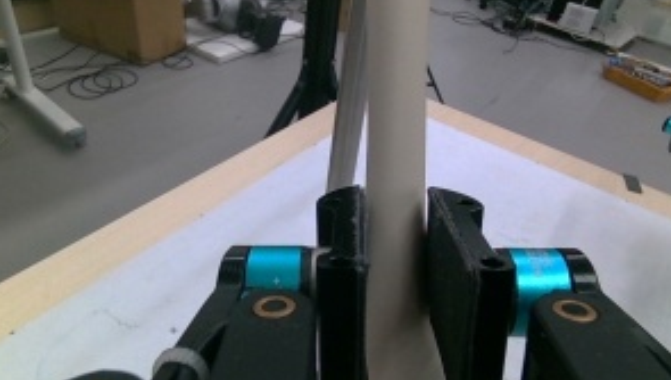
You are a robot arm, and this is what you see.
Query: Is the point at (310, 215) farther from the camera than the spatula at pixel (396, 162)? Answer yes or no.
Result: Yes.
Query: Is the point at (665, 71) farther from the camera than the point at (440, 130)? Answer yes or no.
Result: Yes.
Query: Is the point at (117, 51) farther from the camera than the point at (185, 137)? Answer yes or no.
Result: Yes.
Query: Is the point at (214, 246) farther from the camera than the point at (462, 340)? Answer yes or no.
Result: Yes.
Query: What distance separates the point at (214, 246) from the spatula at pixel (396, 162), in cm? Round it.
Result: Roughly 42 cm.
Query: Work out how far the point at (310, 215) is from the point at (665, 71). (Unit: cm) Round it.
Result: Roughly 332 cm.
